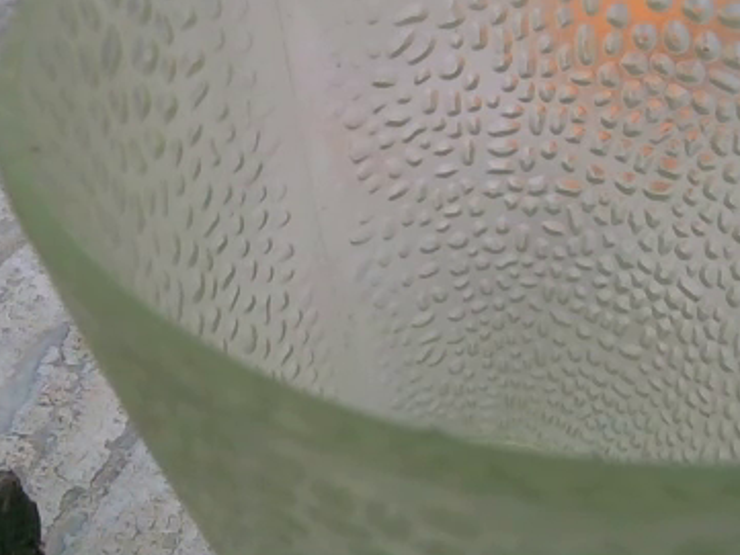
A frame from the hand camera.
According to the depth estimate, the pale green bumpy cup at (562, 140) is 13.3 cm from the camera.
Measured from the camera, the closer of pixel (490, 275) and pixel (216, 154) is pixel (216, 154).
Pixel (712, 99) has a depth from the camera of 11.7 cm.
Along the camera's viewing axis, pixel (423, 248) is 14.5 cm out.
